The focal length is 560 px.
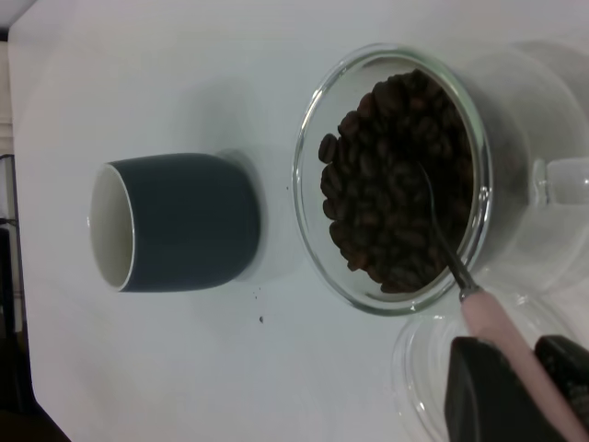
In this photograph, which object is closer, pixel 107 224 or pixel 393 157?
pixel 393 157

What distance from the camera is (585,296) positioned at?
213mm

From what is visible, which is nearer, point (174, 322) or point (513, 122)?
point (513, 122)

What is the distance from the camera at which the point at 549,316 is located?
0.22 metres

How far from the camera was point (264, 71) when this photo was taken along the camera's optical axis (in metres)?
0.36

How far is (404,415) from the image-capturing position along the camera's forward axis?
290 mm

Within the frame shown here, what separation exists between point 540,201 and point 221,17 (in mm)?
265

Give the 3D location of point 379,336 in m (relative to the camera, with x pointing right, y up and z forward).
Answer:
(0.048, -0.059, 0.298)

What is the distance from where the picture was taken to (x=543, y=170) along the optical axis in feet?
0.70

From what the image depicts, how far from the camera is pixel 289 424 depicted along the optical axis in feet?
1.21

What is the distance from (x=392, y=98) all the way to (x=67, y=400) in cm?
72.8

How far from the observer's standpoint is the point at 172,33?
446mm

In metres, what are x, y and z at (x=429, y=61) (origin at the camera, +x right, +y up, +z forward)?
(0.043, 0.050, 0.173)

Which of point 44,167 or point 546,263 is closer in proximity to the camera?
point 546,263

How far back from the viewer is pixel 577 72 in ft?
0.68

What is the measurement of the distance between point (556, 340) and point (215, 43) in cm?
33.6

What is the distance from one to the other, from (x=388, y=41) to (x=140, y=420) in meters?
0.46

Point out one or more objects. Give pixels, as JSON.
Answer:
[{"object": "pink spoon", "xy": [514, 359]}]
